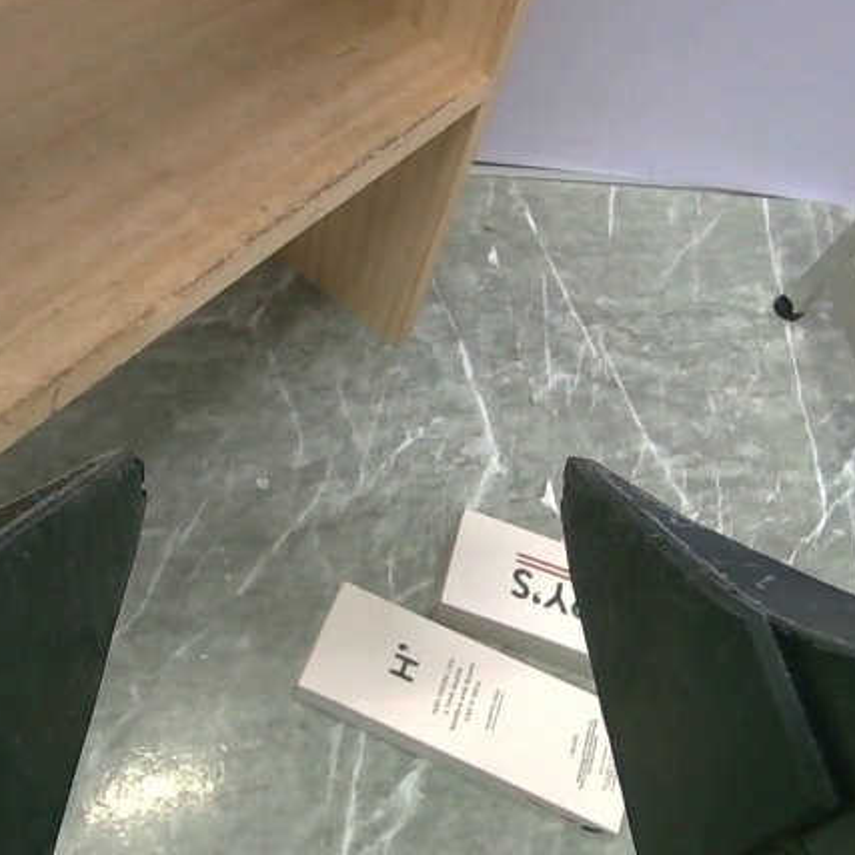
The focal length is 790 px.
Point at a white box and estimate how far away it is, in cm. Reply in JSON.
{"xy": [479, 713], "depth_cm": 37.7}
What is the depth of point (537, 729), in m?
0.38
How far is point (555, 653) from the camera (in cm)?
41.4
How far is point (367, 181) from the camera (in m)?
0.32
